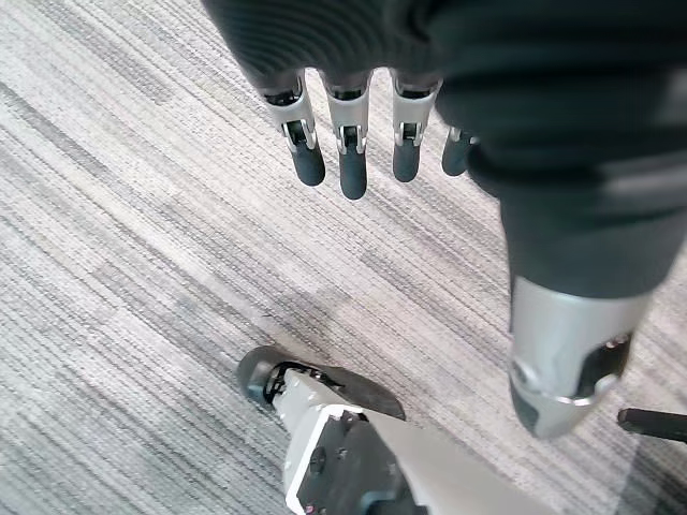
Q: Camera-wise, the surface at (472, 486) or the surface at (165, 58), which is closer?
A: surface at (472, 486)
Q: Where along the depth axis is the surface at (653, 455), counting from the camera? Use centimeters.
A: 41.8
Q: How far from the camera would you say the surface at (207, 100) is? Use centimeters.
A: 44.0
Q: Depth to the surface at (466, 206), please. Use centimeters.
A: 47.0
Q: i need the depth for the surface at (496, 265)
Use centimeters.
A: 45.1
Q: Give the 3D distance separating the surface at (165, 58) and the surface at (207, 100). Use centimeters.
A: 8.2
